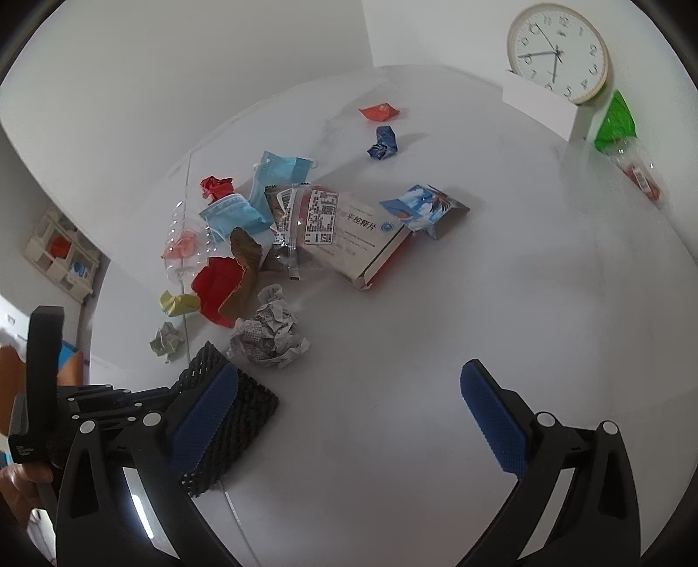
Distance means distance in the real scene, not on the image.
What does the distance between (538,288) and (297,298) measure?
0.233m

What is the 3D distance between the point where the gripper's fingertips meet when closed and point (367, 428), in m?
0.091

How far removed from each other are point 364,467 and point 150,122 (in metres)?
1.252

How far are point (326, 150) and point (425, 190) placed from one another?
0.206 m

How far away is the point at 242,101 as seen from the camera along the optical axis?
848 mm

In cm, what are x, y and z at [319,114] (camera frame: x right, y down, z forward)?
(-6.1, -35.4, 47.2)

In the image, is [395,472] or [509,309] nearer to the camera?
[395,472]

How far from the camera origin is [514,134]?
0.343 meters

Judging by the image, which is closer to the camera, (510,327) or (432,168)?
(510,327)

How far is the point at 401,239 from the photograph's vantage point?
245mm

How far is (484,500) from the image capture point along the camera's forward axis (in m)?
0.134

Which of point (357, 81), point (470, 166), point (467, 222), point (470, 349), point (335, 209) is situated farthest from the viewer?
point (357, 81)

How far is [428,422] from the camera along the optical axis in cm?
17.8

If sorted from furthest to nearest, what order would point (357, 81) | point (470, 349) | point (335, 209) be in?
point (357, 81), point (335, 209), point (470, 349)

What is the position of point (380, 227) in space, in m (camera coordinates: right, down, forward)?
(0.030, -0.057, 0.254)

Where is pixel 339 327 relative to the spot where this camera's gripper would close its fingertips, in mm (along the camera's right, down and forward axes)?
(-9, -2, 103)

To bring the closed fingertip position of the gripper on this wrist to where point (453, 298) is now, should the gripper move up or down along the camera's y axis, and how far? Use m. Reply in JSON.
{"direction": "up", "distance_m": 0.026}

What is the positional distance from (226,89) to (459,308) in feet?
3.710

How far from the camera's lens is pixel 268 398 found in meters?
0.198

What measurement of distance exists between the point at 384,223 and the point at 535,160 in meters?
0.282

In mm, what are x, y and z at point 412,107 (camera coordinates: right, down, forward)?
(122, -347, 429)

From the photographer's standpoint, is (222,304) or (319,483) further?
(222,304)

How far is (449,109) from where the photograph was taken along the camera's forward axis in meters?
0.409

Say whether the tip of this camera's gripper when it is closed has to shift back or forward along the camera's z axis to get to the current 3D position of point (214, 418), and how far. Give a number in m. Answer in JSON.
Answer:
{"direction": "back", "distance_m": 0.047}

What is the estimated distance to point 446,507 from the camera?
139 millimetres

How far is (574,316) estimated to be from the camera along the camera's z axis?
0.617 ft

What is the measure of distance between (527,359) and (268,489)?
9.42 inches
